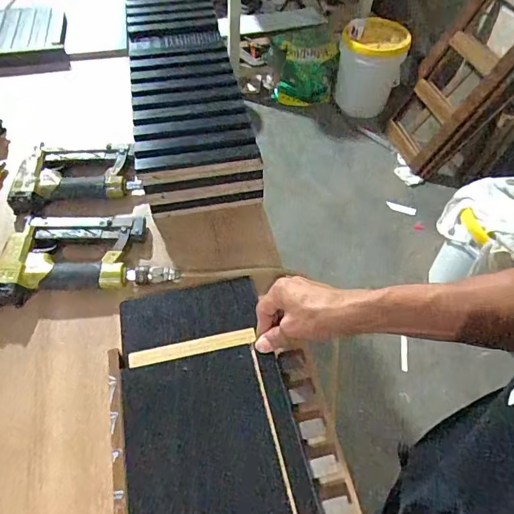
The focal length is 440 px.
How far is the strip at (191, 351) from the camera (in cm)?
52.4
